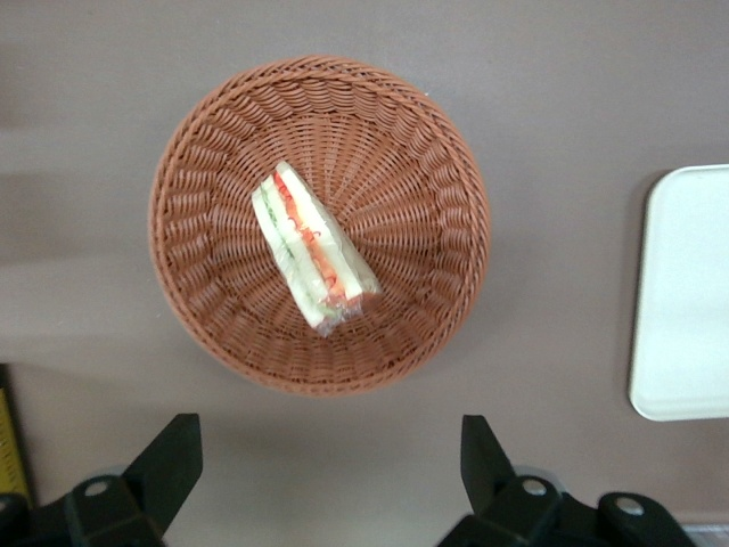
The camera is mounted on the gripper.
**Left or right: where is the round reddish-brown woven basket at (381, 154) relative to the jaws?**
Right

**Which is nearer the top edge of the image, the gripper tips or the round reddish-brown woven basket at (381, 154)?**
The round reddish-brown woven basket at (381, 154)

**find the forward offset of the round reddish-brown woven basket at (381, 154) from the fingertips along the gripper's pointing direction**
0.256 meters

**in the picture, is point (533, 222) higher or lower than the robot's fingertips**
Higher

